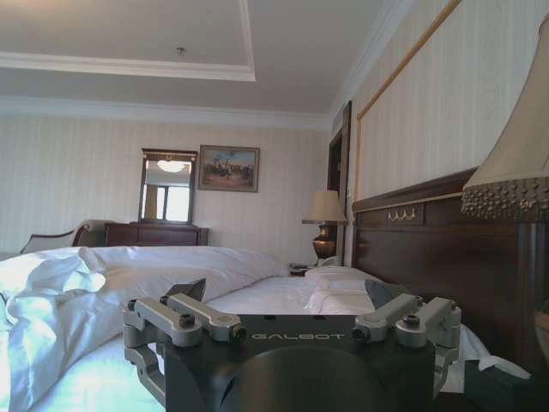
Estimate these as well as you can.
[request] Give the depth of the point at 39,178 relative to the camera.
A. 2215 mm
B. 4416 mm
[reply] B
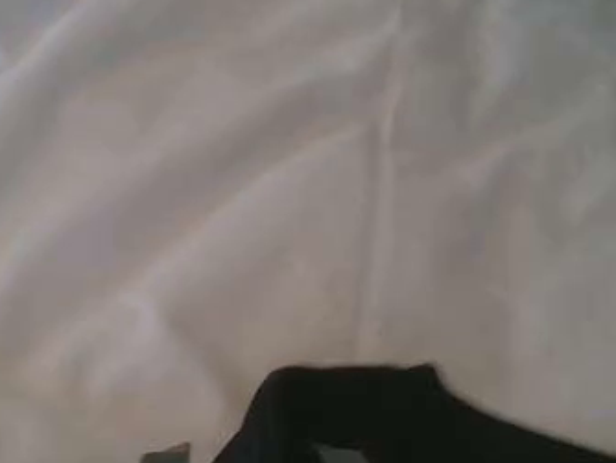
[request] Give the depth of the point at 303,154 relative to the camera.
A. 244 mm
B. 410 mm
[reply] B
